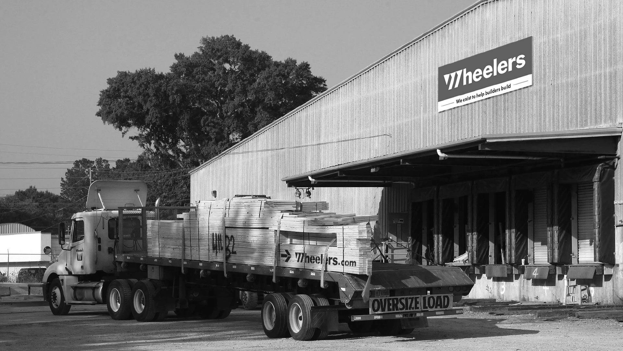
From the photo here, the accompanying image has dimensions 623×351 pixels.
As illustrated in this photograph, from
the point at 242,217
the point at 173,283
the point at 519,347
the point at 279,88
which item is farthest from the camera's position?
the point at 279,88

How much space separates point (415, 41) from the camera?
24.1m

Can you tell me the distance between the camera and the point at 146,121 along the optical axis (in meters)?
52.0

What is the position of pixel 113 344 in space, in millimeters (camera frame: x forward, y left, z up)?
(11719, 3322, -2842)

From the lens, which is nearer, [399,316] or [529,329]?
[399,316]

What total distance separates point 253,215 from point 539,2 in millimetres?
11213

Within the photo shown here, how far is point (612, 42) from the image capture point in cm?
1700

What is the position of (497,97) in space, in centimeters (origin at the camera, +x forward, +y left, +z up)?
(2041, -544, 228)

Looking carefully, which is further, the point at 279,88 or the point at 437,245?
the point at 279,88

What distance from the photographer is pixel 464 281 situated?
39.5 ft

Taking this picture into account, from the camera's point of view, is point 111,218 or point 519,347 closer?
point 519,347

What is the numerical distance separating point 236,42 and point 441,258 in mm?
36029

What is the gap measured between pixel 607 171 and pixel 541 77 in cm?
336

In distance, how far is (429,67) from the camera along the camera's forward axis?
23.3 metres

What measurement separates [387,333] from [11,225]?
6877cm

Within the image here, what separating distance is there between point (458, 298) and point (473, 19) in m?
11.8

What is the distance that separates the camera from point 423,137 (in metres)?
23.4

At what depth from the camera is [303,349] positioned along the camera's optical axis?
34.9 feet

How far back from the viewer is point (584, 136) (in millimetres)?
16312

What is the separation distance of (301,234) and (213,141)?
142ft

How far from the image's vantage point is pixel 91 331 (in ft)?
46.4

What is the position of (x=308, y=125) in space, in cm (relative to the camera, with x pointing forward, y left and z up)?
(3008, 13, 216)

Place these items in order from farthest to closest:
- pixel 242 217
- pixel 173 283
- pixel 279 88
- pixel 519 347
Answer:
pixel 279 88 → pixel 173 283 → pixel 242 217 → pixel 519 347
